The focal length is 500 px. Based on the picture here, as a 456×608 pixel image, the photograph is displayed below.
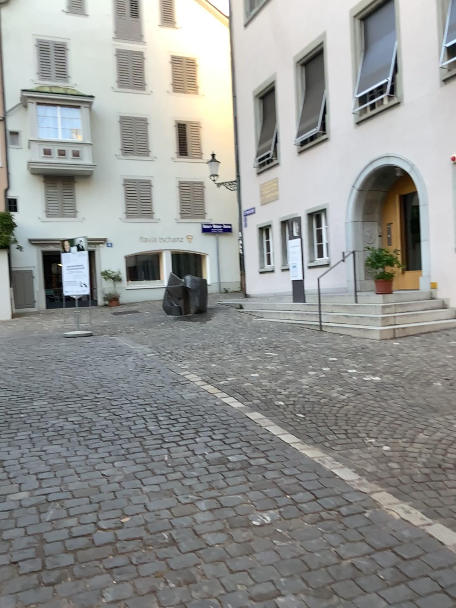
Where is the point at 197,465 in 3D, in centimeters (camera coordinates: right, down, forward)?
(-21, 119, 356)

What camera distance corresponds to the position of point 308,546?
2566 mm

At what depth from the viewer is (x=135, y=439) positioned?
409 centimetres

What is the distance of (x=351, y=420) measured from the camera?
448 cm

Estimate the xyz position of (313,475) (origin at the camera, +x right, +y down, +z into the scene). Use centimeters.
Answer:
(59, 121, 343)

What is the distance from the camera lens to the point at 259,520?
2818 millimetres

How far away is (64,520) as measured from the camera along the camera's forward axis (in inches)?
111

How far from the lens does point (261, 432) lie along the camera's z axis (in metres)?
4.32

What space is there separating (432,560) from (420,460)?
1246 mm

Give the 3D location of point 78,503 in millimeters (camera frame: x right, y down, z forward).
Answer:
(-886, 1229, 3010)

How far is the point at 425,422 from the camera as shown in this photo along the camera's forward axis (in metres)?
4.32

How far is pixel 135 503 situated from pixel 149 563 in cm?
61

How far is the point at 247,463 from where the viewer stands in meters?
3.62

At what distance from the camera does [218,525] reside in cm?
276
